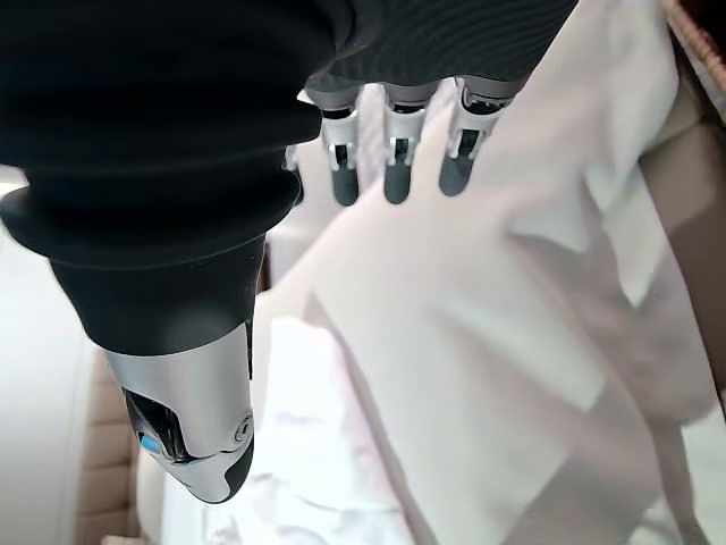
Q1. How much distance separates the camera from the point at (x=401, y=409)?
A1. 30.8 cm

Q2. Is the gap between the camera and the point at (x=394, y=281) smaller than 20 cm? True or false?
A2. false

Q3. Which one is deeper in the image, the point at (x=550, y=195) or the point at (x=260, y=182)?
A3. the point at (x=550, y=195)

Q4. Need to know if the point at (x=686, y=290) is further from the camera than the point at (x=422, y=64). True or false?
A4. true

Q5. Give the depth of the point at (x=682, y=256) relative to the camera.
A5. 30.6 cm

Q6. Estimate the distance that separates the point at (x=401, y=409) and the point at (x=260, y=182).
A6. 27.5 cm

